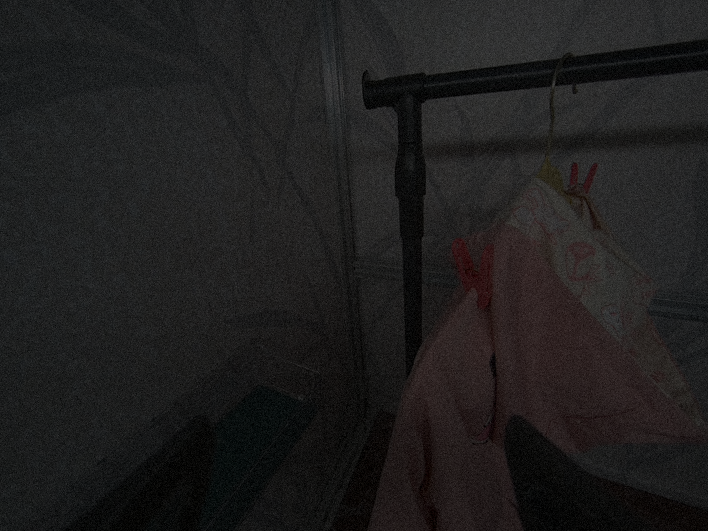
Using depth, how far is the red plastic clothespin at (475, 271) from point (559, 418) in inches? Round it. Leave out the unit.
7
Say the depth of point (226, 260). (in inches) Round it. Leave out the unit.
16
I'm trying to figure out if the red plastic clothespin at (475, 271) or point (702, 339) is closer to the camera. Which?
red plastic clothespin at (475, 271)
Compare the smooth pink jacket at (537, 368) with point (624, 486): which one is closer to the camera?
smooth pink jacket at (537, 368)
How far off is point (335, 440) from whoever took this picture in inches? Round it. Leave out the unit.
29
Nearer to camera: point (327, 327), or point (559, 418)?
point (559, 418)
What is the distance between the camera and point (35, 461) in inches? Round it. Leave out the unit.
10
